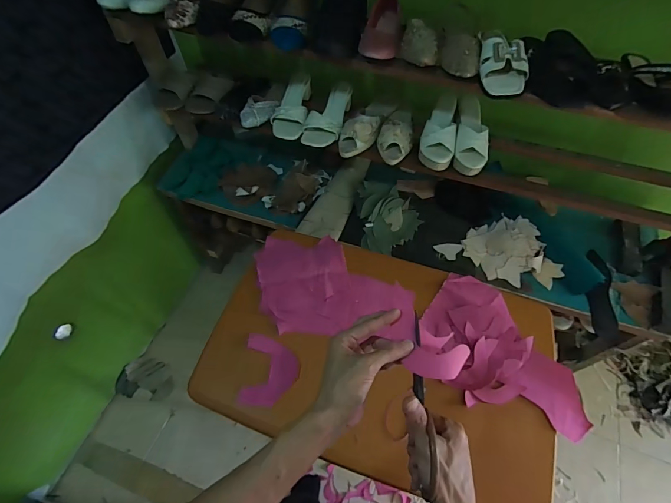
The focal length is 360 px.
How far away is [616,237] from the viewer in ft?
3.443

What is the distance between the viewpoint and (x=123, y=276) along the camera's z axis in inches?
48.58

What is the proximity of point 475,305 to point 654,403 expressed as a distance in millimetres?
1123

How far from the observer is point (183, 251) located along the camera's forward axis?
1464mm

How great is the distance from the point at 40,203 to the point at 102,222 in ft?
0.729

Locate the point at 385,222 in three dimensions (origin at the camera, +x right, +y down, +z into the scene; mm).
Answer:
(145, -83, 1046)

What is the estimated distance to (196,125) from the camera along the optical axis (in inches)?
47.99

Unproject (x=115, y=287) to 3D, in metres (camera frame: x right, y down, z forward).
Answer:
(-0.745, 0.123, 1.213)

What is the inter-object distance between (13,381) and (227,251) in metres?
0.845

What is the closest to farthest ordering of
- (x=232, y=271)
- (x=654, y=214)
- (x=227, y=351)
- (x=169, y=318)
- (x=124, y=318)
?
(x=227, y=351) → (x=654, y=214) → (x=124, y=318) → (x=169, y=318) → (x=232, y=271)

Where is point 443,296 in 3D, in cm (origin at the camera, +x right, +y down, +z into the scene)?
(25.6, 10.7, 85.4)

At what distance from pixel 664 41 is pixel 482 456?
97.5 centimetres

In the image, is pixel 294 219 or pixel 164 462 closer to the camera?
pixel 294 219

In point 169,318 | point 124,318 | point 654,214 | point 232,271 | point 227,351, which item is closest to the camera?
point 227,351

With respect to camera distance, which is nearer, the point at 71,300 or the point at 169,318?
the point at 71,300

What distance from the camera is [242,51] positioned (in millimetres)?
1010

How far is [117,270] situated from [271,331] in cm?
72.0

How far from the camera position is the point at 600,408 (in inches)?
53.30

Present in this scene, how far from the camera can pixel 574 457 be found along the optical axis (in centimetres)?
127.6

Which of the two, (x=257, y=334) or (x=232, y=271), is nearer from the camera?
(x=257, y=334)

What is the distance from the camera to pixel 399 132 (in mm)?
886

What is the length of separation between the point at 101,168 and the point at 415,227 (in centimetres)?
93.3

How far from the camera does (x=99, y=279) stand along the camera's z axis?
113.8 cm
